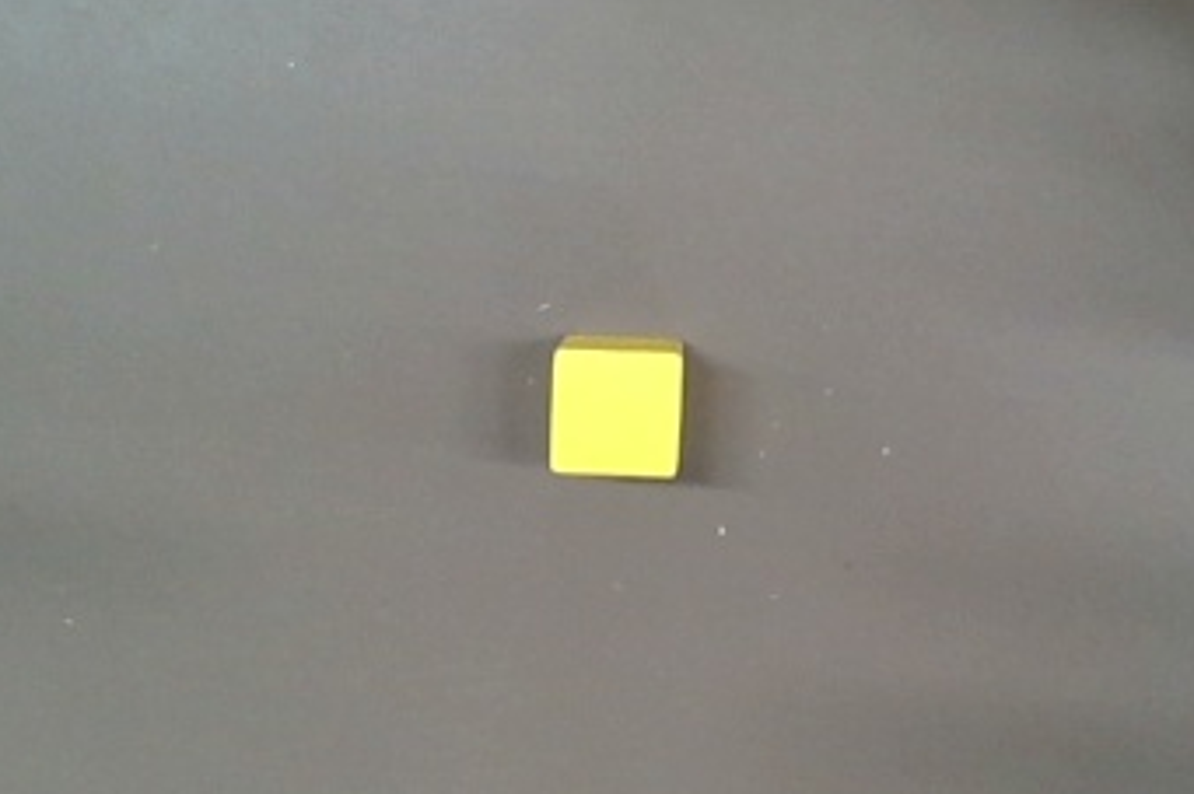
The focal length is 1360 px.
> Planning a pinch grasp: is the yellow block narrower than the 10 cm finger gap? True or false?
true
